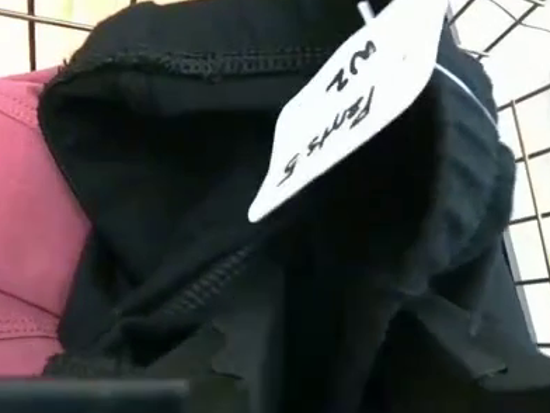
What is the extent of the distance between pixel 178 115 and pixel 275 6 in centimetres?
4.0

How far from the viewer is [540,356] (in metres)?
0.062

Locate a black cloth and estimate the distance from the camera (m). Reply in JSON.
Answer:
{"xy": [250, 260], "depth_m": 0.103}

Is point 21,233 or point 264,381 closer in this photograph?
point 264,381

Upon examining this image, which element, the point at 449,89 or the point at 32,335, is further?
the point at 32,335

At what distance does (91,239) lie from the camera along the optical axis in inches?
5.09

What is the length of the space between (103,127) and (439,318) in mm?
98

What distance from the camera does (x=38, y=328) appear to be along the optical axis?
0.117m

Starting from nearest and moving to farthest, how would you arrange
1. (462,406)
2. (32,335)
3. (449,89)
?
(462,406) < (449,89) < (32,335)

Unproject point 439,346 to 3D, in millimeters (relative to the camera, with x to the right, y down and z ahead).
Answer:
(24, 20, 66)

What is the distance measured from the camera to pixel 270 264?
0.102 metres

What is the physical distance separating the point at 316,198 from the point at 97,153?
65mm

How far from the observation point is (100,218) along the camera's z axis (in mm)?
127

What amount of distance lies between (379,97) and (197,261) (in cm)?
5.5

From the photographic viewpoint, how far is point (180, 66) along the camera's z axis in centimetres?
11.6

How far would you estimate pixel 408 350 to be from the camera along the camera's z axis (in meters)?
0.078

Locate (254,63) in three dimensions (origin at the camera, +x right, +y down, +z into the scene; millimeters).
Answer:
(-5, -37, 119)

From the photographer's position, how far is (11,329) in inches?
4.33
